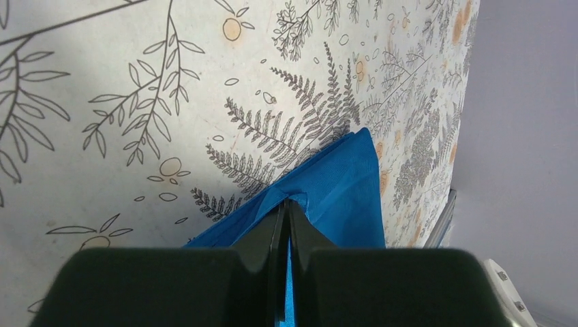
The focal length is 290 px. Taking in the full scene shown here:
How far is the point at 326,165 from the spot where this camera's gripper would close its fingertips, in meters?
0.039

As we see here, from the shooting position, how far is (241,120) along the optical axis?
12.4 cm

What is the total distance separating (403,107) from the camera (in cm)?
27.2

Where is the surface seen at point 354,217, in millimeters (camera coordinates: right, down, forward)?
(44, 35, 202)

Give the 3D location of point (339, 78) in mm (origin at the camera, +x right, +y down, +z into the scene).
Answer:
(29, -53, 175)

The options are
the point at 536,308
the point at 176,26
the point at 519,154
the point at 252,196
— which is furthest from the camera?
the point at 536,308

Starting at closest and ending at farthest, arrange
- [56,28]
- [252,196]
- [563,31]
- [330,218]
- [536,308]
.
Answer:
[56,28] < [252,196] < [330,218] < [563,31] < [536,308]

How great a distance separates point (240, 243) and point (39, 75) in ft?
0.220

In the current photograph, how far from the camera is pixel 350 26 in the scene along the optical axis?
0.171m

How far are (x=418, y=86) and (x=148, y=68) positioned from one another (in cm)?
26.9

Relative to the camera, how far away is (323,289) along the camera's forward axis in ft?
0.104

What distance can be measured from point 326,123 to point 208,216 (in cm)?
9.1

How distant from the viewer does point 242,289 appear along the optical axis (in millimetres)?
42

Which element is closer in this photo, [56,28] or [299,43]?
[56,28]

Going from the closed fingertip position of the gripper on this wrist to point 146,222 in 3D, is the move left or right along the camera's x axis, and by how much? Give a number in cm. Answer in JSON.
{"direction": "left", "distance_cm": 4.8}

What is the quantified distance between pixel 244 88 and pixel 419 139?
0.273 m

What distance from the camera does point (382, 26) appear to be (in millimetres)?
203

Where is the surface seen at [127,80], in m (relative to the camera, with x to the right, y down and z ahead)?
(-0.048, -0.026, 0.086)

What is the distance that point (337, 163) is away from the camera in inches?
7.06

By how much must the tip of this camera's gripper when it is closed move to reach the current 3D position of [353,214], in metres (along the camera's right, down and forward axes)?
(0.046, 0.014, 0.053)

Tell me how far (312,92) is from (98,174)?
108 mm

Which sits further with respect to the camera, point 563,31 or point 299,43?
point 563,31

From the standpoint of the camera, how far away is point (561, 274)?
606 mm

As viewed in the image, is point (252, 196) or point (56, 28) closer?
point (56, 28)

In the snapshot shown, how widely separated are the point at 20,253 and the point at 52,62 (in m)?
0.050

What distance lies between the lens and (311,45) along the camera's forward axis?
14.8 centimetres

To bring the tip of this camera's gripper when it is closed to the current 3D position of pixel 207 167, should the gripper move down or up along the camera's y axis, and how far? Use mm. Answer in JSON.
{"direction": "up", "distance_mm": 18}
